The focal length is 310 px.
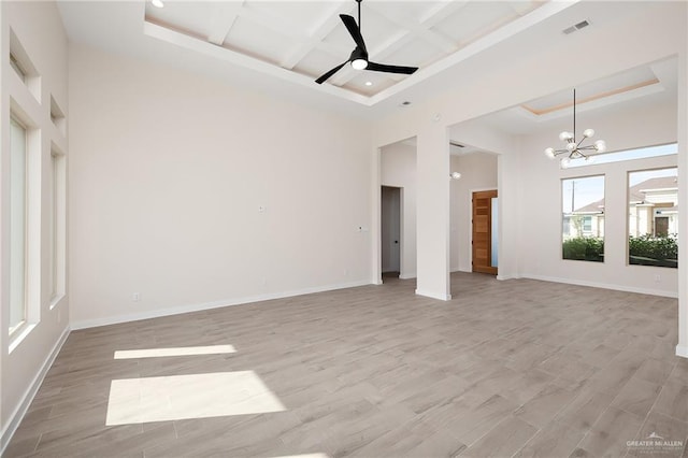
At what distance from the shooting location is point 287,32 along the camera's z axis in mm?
4141

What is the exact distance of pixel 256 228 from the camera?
5.45m

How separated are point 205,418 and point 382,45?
15.9 ft

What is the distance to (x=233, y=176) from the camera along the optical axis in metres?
5.19

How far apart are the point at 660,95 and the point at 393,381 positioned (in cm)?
689

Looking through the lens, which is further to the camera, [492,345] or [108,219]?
[108,219]

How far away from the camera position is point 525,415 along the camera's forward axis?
6.93ft

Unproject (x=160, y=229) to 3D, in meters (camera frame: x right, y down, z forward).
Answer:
(-2.68, 0.01, 4.54)

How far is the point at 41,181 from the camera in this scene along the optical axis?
2701 mm

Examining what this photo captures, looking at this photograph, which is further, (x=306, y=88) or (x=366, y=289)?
(x=366, y=289)

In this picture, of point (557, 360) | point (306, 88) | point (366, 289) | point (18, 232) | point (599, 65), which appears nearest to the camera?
point (18, 232)

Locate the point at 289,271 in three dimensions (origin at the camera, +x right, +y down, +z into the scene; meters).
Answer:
(-1.03, 0.80, 5.86)

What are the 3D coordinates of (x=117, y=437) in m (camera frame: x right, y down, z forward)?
(-1.40, 1.29, 1.92)

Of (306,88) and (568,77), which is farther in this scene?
(306,88)

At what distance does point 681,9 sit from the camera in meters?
3.14

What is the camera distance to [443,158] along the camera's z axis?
5.48 meters

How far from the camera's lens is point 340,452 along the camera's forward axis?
5.83 feet

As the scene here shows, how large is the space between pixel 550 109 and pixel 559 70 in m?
3.08

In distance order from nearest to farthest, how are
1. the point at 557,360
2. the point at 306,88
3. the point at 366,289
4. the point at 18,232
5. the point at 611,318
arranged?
the point at 18,232
the point at 557,360
the point at 611,318
the point at 306,88
the point at 366,289

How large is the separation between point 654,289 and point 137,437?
26.9ft

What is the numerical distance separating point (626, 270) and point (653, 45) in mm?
4725

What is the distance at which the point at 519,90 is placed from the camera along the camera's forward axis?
4.42m

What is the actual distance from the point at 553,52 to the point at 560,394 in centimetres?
409
